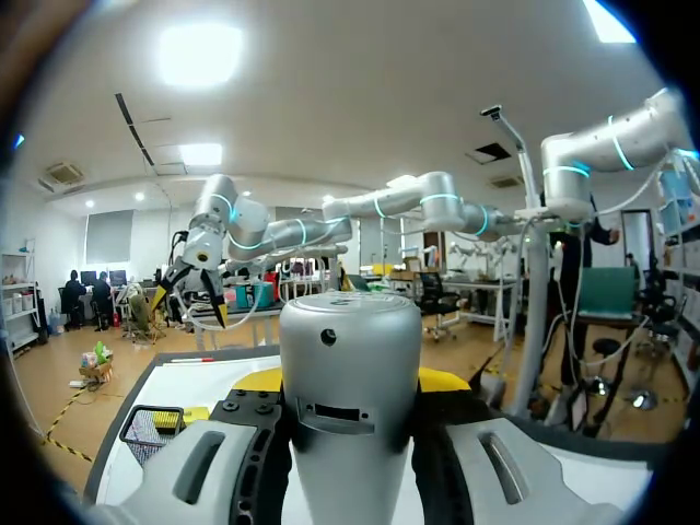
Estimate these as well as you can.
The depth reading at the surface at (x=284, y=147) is 2.7 m.
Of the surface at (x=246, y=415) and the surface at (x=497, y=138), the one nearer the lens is the surface at (x=246, y=415).
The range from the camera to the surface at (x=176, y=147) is 2.0 m.
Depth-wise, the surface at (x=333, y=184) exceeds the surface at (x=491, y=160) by 1.4 m.
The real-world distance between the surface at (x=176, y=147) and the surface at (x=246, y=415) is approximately 3.4 m.
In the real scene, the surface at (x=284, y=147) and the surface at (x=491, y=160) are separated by 3.1 m, point to point.
